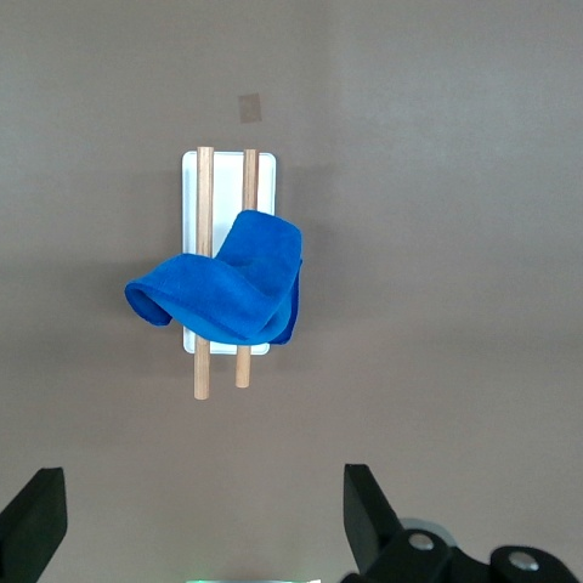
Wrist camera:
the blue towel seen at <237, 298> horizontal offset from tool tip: right: 0.4 inches
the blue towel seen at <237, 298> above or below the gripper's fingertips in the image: above
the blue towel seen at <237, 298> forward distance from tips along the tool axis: 9.1 inches
